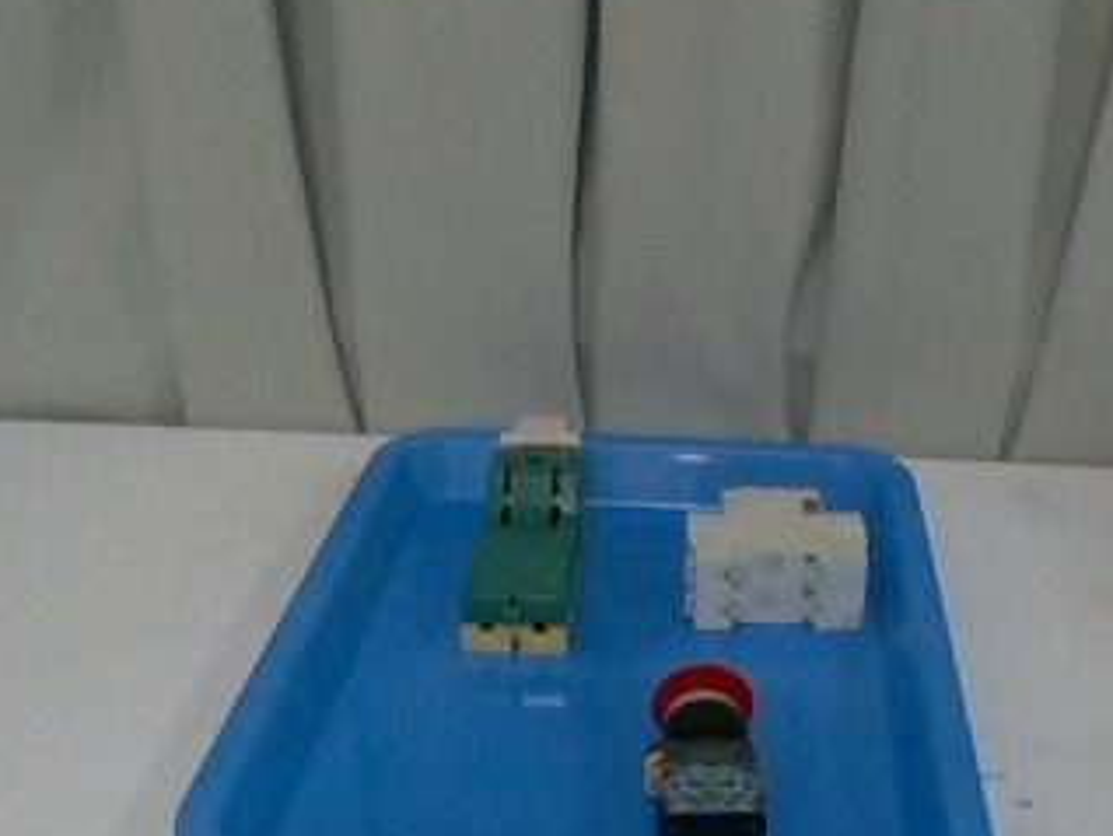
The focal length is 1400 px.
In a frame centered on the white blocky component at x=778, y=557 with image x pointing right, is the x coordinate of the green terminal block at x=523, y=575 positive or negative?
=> negative
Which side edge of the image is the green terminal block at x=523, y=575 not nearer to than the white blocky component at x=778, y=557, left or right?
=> right
